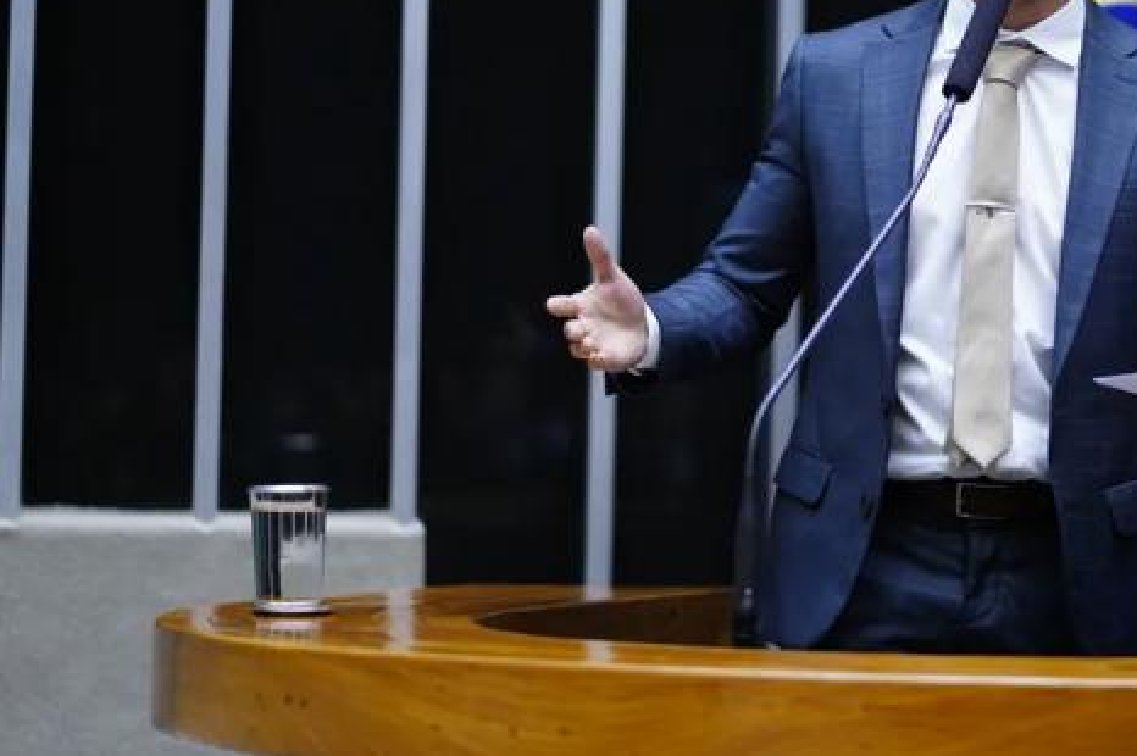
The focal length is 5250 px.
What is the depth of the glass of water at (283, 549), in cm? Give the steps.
Edge pixels: (291, 483), (291, 616)
Actual size ≈ 12.5 cm
Apparent size = 616 - 483 = 133 px
Depth = focal length * actual size / apparent size = 5250 * 12.5 / 133 = 493.4 cm
